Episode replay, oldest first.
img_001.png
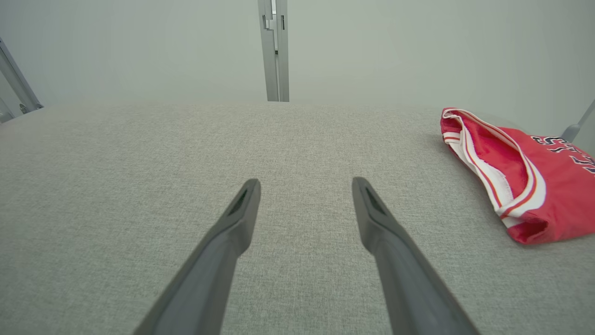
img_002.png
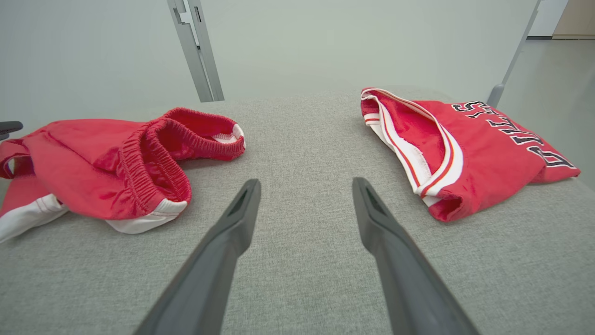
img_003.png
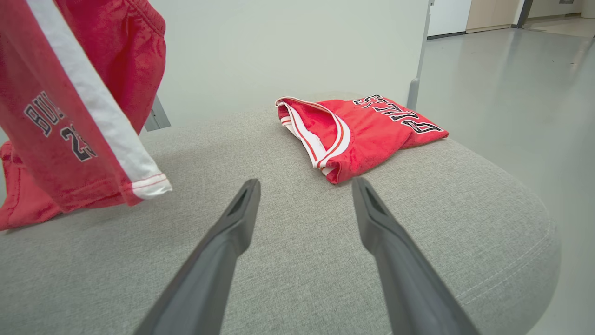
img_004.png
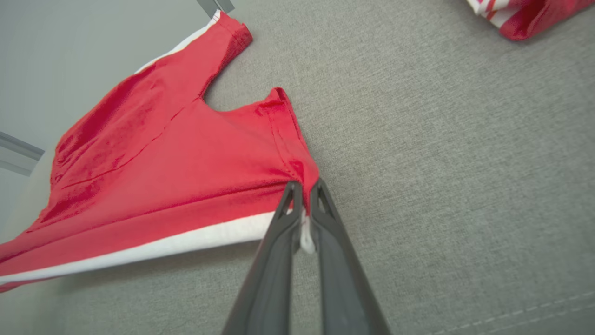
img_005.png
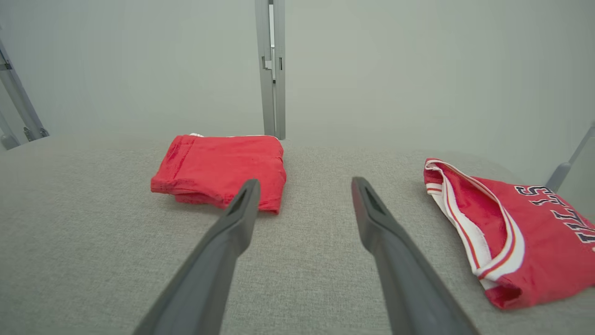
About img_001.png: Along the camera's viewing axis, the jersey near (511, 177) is 23.1 centimeters out.
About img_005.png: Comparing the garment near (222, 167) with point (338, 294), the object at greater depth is the garment near (222, 167).
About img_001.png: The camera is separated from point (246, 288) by 17.2 centimeters.
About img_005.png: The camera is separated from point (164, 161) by 29.0 centimeters.
